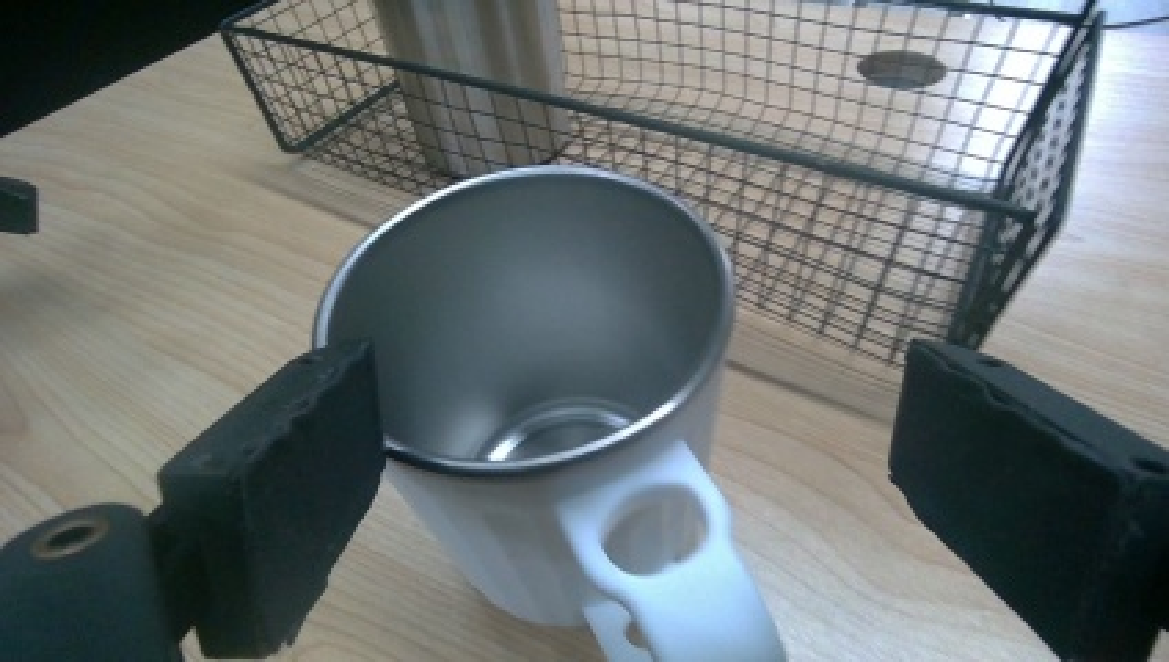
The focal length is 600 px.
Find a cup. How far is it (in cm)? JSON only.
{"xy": [539, 296], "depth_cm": 17.6}
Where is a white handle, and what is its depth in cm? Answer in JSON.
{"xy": [696, 608], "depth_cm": 9.2}
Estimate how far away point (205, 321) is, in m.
0.281
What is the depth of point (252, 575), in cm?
6.0
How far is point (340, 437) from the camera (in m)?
0.076
